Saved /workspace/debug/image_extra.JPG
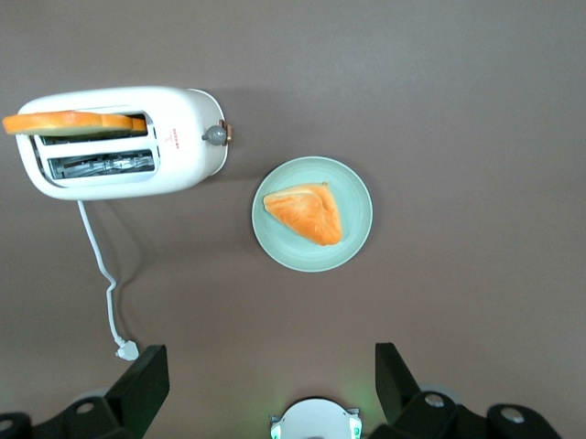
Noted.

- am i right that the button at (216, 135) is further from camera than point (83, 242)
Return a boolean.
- False
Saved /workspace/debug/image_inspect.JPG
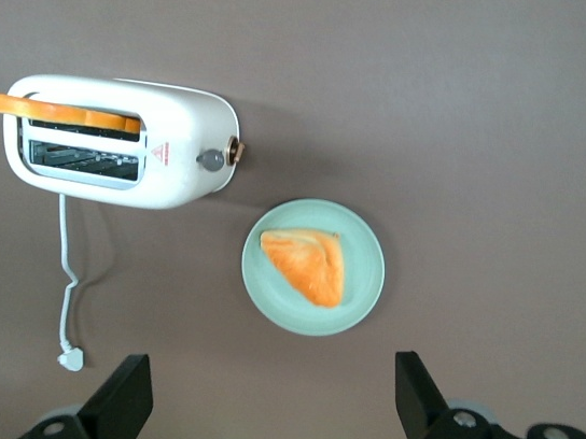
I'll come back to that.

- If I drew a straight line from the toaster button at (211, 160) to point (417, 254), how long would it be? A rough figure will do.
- Roughly 31 centimeters.
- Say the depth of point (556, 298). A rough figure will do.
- Roughly 55 centimeters.
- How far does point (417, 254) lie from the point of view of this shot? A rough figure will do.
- Roughly 57 centimeters.
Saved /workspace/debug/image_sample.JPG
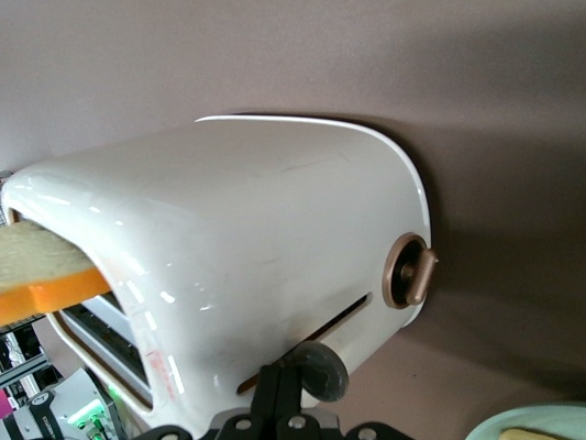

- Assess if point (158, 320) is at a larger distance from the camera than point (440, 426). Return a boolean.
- False
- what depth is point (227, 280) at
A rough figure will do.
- Roughly 15 centimeters.
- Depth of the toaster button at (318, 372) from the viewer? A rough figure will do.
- Roughly 15 centimeters.
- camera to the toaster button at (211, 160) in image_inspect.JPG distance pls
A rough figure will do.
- Roughly 43 centimeters.
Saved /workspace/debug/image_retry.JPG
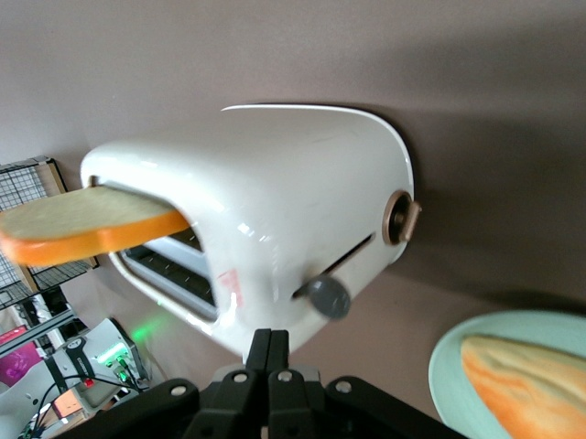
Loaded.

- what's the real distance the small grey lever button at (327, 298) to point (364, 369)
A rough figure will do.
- Roughly 27 centimeters.
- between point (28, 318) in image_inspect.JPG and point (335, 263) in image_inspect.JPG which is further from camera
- Point (28, 318) in image_inspect.JPG.
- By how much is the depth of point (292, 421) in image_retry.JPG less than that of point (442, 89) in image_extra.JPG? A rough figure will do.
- 47 centimeters.
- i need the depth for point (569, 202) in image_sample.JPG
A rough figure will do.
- Roughly 19 centimeters.
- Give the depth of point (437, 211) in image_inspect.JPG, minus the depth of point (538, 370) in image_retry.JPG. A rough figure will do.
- 31 centimeters.
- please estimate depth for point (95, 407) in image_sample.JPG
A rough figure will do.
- Roughly 104 centimeters.
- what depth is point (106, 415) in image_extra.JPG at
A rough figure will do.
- Roughly 9 centimeters.
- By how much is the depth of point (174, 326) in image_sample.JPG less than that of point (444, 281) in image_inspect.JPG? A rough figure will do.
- 43 centimeters.
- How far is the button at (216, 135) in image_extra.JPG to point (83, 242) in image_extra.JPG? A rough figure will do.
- Roughly 37 centimeters.
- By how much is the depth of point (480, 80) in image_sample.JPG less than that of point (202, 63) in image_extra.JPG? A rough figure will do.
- 34 centimeters.
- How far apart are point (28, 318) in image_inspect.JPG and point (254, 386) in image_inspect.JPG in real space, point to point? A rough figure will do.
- Roughly 39 centimeters.
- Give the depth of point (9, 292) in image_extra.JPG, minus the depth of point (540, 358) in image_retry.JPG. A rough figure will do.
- 40 centimeters.
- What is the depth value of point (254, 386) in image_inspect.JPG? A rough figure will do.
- Roughly 66 centimeters.
